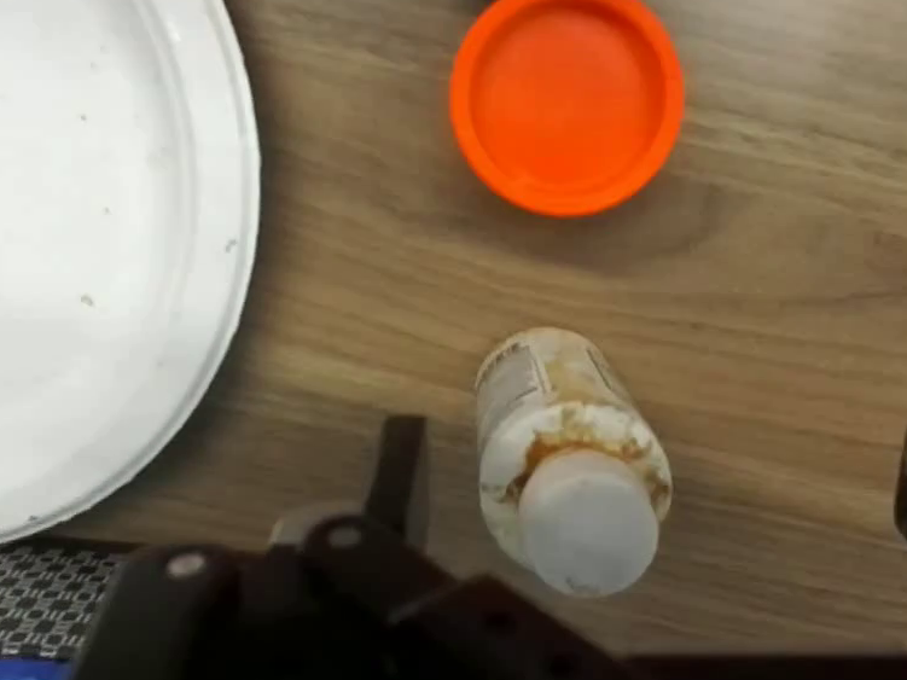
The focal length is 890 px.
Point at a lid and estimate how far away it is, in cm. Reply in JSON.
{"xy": [569, 77], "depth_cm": 19.4}
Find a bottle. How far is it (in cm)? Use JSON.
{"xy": [574, 461], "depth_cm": 17.1}
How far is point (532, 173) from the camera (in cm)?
19.8
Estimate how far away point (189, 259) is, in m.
0.233
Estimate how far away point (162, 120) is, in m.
0.238
